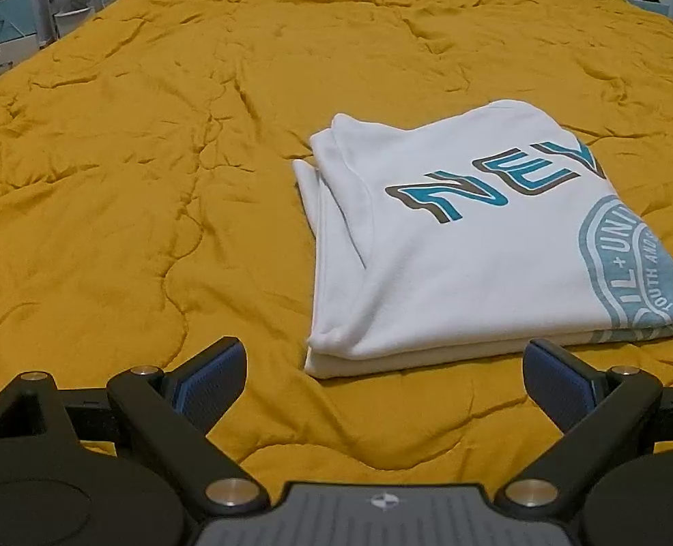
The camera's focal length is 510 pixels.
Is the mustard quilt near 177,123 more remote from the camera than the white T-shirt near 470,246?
Yes.
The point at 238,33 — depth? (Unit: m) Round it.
Around 0.84 m.
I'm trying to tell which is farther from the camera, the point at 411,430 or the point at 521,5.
The point at 521,5.
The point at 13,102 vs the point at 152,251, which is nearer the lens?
The point at 152,251.
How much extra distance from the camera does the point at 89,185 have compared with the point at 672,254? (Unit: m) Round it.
Around 0.11 m.
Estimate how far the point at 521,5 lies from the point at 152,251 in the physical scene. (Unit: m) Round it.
Around 1.02 m.
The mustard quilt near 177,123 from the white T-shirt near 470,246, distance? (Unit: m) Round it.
Around 0.39 m.
